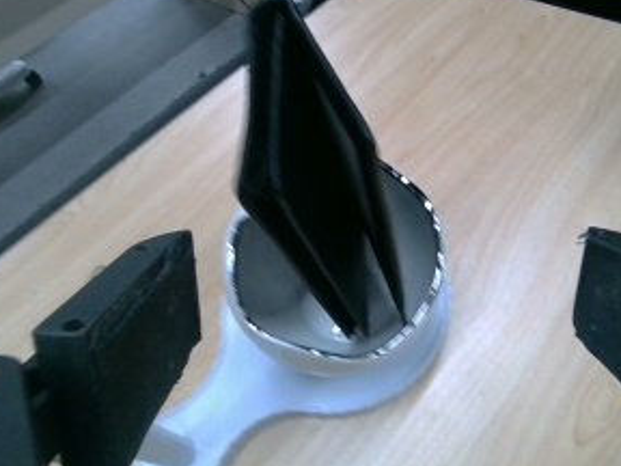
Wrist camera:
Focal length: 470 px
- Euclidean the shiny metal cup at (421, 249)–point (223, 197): 21 centimeters
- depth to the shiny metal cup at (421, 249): 30 centimeters
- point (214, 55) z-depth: 155 centimeters
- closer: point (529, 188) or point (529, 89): point (529, 188)
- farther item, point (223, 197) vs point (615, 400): point (223, 197)
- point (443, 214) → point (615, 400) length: 17 centimeters
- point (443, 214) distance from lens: 38 centimeters
